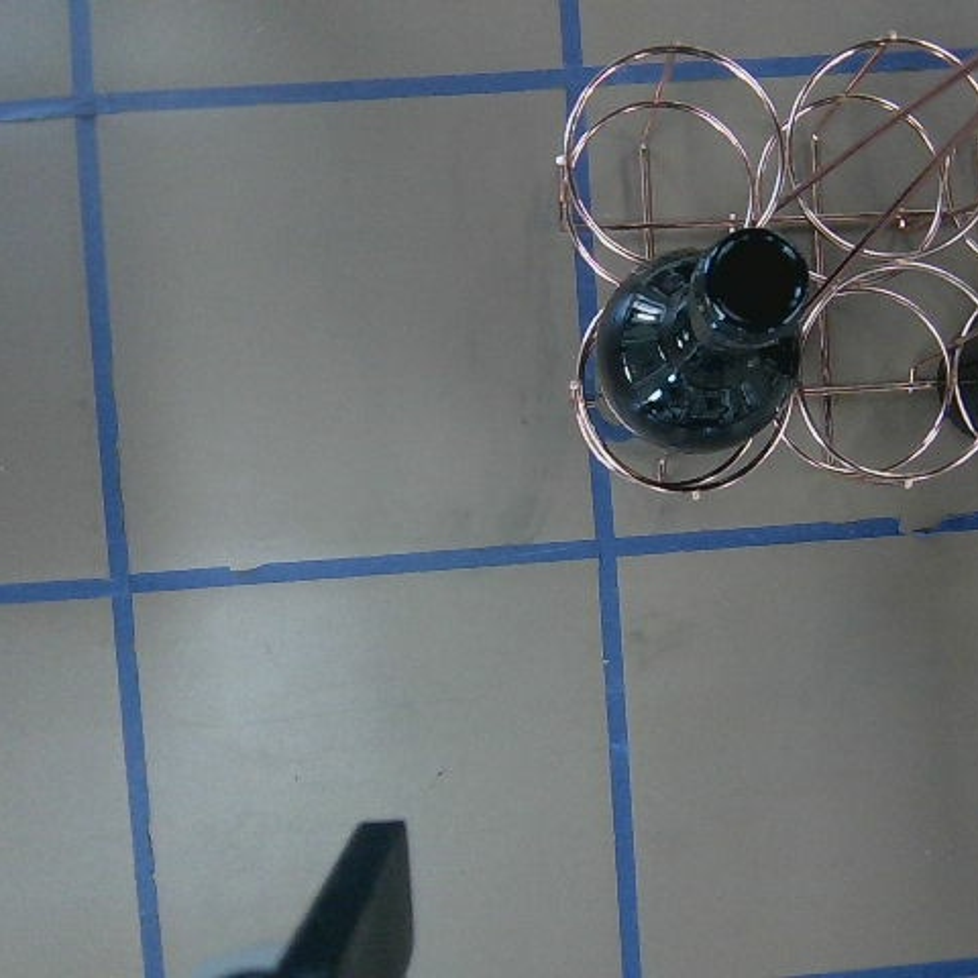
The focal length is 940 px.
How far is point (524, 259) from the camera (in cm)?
47.5
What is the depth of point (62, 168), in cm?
46.3
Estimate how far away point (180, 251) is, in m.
0.467
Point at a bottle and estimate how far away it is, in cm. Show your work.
Location: (693, 375)
Endpoints: (597, 325), (797, 348)
Apparent size = sqrt((797 - 597)^2 + (348 - 325)^2) = 201 px
Real size ≈ 7.1 cm
Distance from the camera = focal length * real size / apparent size = 940 * 7.1 / 201 = 33.2 cm
